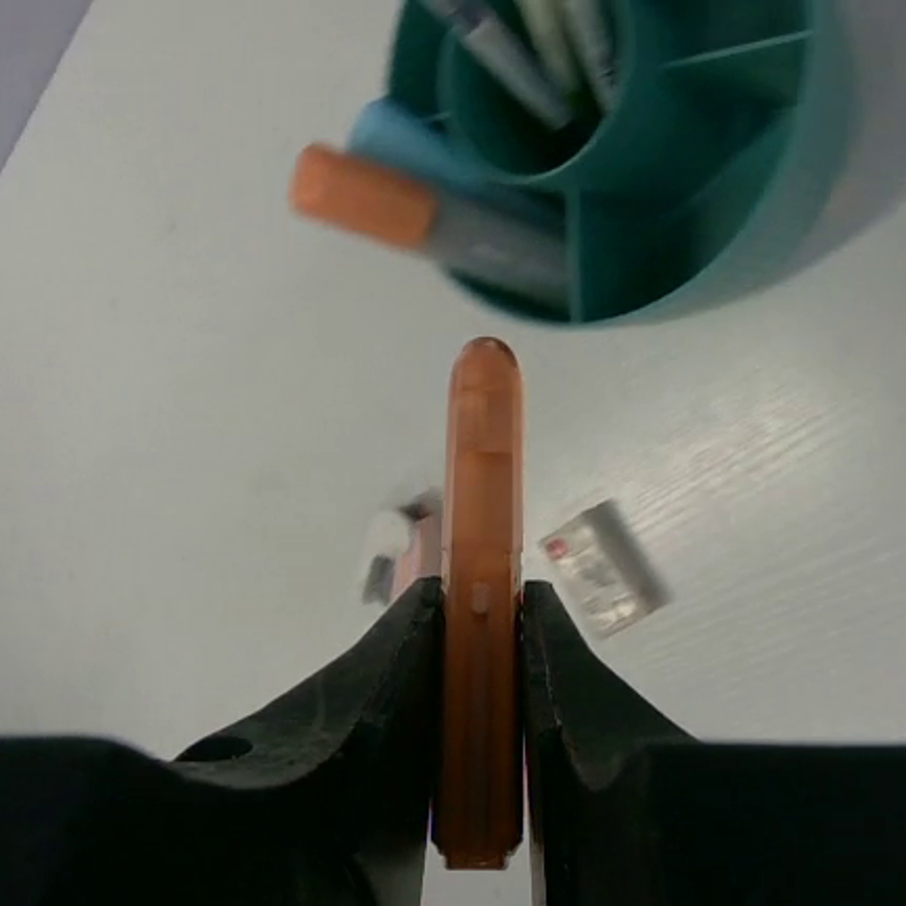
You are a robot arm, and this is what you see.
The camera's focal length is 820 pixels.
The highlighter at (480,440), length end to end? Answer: Maybe 8.3cm.
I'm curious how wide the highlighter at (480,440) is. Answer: Somewhere near 1.1cm.
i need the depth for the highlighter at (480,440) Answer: I'd estimate 13.4cm.
